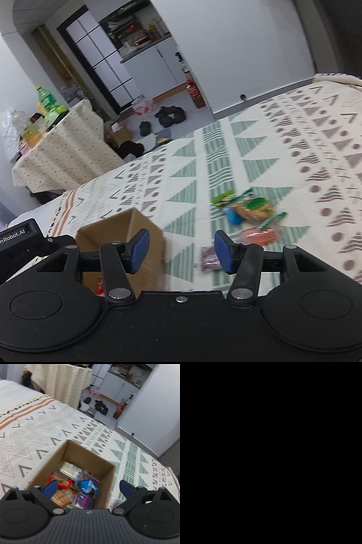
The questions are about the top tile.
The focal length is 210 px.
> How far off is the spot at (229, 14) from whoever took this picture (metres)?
Its depth is about 1.003 metres.
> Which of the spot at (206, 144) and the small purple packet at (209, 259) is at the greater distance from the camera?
It's the spot at (206, 144).
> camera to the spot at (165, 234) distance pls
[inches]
14.8 inches, roughly.
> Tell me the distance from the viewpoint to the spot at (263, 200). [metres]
Estimated at 0.302 metres.
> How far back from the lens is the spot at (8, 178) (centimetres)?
128.0 centimetres from the camera.
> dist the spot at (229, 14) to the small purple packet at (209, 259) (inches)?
The distance is about 56.3 inches.
